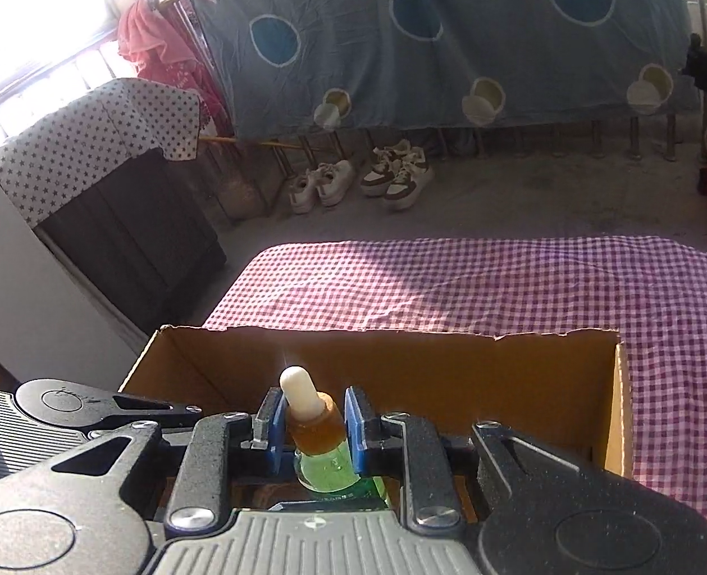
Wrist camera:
How far back is the checked cloth seen at (514, 289) relative to the white rubber bulb seen at (299, 388), as seen by the camera? Measure in cm.
Answer: about 22.4 cm
Which is the far one, the open cardboard box seen at (432, 361) or the point at (127, 456)?
Answer: the open cardboard box seen at (432, 361)
Estimate depth: the point at (338, 208). Measure in cm.
Answer: about 146.0 cm
Depth of the point at (466, 220) from the viewer? Measure in cm.
Answer: about 118.4 cm
Tell me the distance between the camera and the point at (310, 67). Measure in cm.
Answer: about 133.2 cm
